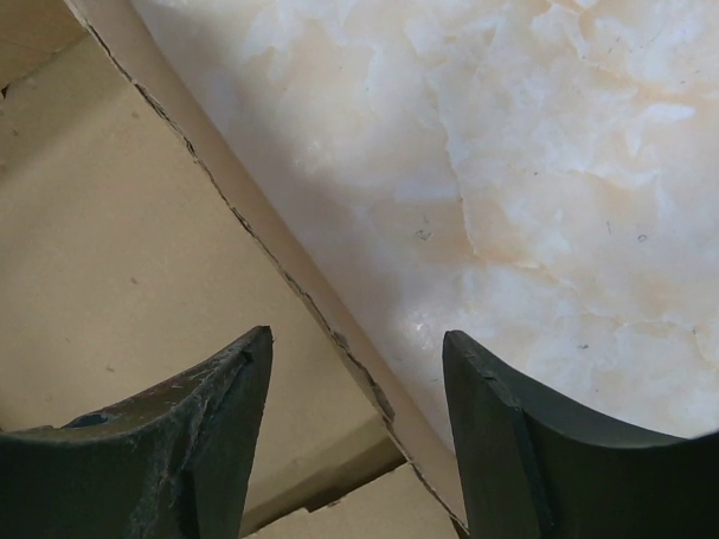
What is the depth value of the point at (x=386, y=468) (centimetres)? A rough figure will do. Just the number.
22
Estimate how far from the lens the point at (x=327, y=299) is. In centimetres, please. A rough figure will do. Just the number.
20
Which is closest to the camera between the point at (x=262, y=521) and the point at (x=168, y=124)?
point at (x=168, y=124)
